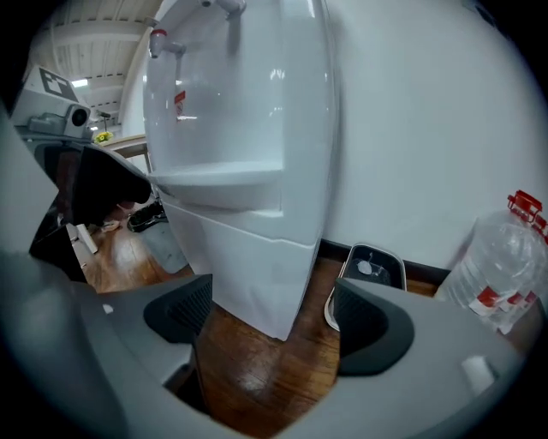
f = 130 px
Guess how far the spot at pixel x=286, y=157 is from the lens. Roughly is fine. 3 in
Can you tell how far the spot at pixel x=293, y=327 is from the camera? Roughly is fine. 12 in
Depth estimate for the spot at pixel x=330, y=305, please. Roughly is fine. 12 in
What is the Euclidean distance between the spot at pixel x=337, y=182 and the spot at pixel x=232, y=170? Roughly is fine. 13 in
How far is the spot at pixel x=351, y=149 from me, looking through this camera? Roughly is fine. 11 in
